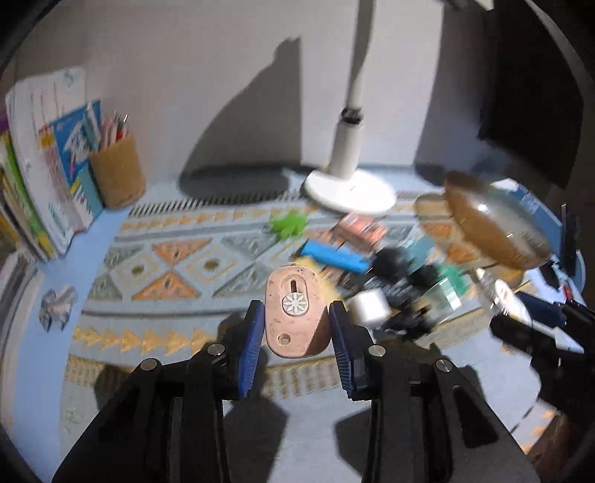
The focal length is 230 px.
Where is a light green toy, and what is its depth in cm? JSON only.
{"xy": [292, 225], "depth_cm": 28.3}
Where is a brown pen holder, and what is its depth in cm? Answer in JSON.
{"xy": [116, 167], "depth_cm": 27.9}
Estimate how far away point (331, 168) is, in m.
0.382
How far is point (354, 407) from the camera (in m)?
0.146
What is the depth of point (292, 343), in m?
0.106
